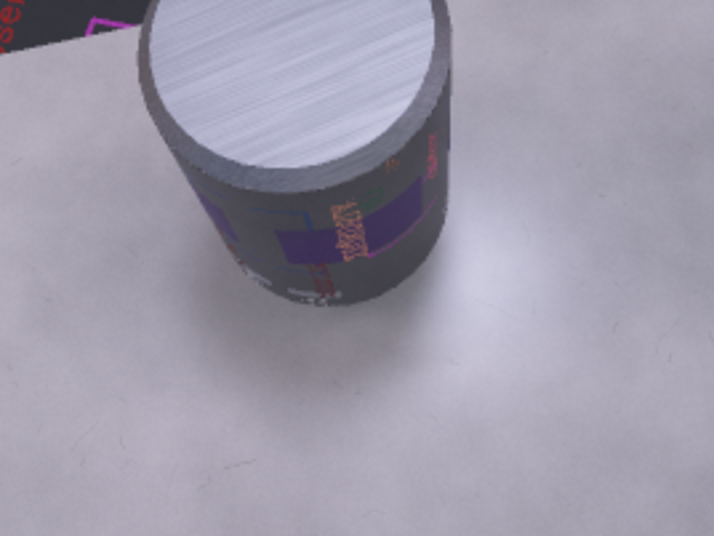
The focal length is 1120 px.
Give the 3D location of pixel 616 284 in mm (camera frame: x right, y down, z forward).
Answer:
(78, 5, 347)

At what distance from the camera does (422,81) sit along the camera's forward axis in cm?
25.0

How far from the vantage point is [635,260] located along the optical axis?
0.349 m

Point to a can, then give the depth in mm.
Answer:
[307, 100], 251 mm

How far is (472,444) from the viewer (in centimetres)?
33.6

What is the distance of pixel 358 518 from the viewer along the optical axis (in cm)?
33.2

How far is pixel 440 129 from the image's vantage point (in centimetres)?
27.3

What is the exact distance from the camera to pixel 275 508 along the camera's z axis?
1.097 feet

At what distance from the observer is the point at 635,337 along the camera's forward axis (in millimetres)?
342

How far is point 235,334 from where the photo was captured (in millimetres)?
350
